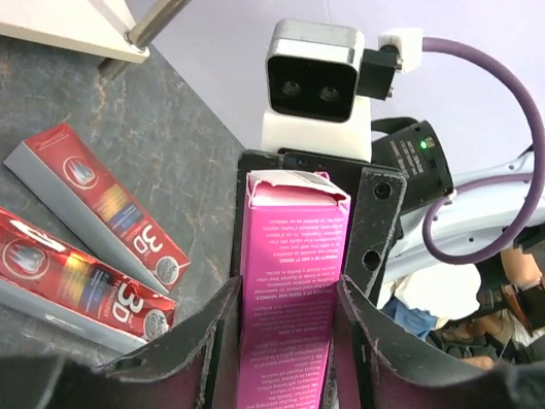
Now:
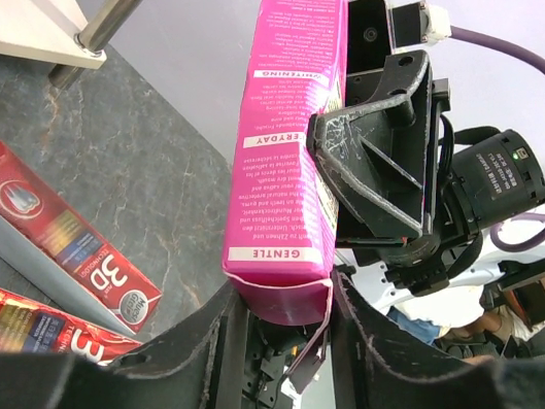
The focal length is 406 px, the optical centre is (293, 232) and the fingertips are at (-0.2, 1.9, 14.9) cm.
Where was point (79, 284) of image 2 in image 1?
[125, 247]
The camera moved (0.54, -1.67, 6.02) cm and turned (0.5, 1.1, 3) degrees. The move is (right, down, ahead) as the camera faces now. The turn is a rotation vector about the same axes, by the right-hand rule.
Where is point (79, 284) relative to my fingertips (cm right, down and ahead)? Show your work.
Match in image 1: (125, 247)
Lens distortion: small
Without the rotation = (125, 247) rotated by (-0.5, -1.1, -3) degrees = (117, 260)
Parallax in x = 117 − 79 = 38 px
Pixels from centre = 117 − 293 = -176 px
Depth = (focal length × move right − pixels from centre × move ahead) / parallax = (406 × 0.54 − (-176) × 6.02) / 38 = (219.24 − (-1059.52)) / 38 = 1278.76 / 38 = 33.7 cm
Right of the camera ≈ -18.0 cm
Down from the camera ≈ 4.4 cm
From the fingertips = (right, down, depth) − fingertips = (-18.0, 4.4, 33.7) − (-0.2, 1.9, 14.9) = (-17.8, 2.5, 18.8) cm
Between the fingers? no
